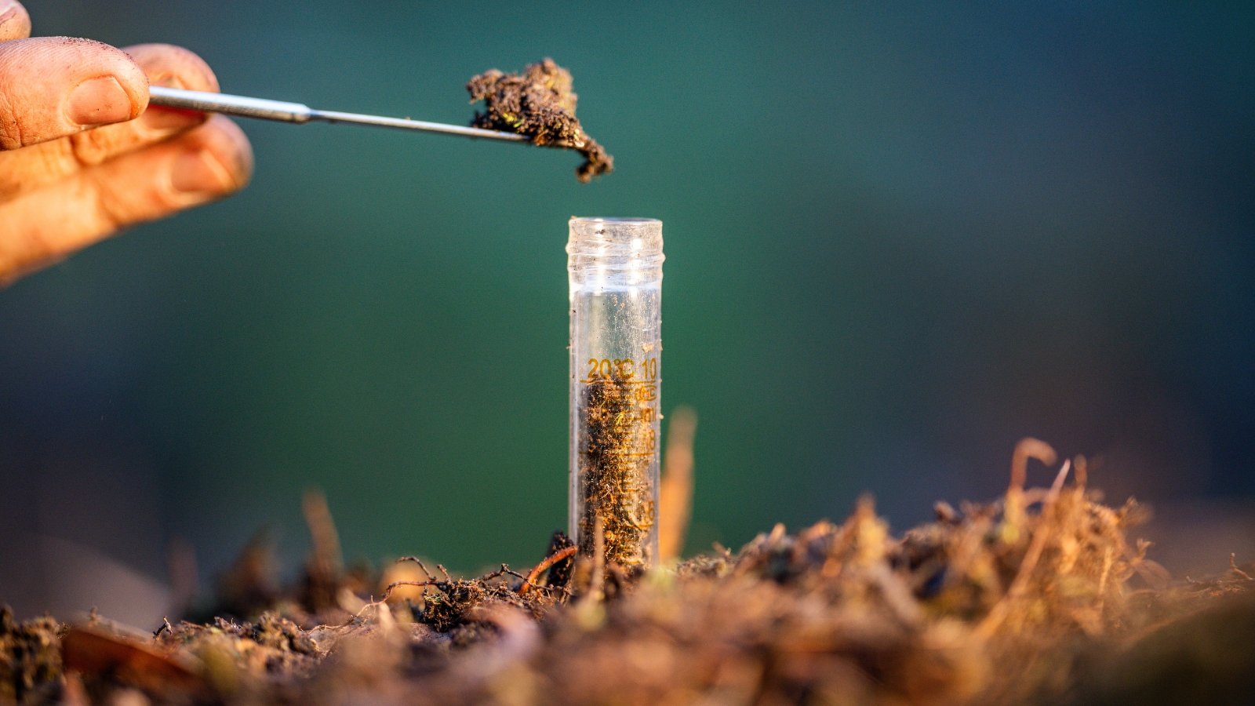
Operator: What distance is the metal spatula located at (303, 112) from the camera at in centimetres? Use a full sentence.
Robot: Measured from the camera, the metal spatula located at (303, 112) is 23.0 centimeters away.
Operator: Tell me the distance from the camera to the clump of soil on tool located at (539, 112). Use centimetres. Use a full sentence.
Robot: From the viewpoint of this photo, the clump of soil on tool located at (539, 112) is 23.4 centimeters away.
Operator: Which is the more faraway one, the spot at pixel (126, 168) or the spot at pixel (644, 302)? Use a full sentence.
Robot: Between the spot at pixel (126, 168) and the spot at pixel (644, 302), the object deeper in the scene is the spot at pixel (126, 168).
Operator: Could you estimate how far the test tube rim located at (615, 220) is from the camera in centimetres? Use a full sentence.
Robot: The image puts the test tube rim located at (615, 220) at a depth of 22.0 centimeters.
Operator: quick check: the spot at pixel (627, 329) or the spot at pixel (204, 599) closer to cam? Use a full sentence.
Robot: Weighing the spot at pixel (627, 329) against the spot at pixel (204, 599) for camera distance, the nearer is the spot at pixel (627, 329).
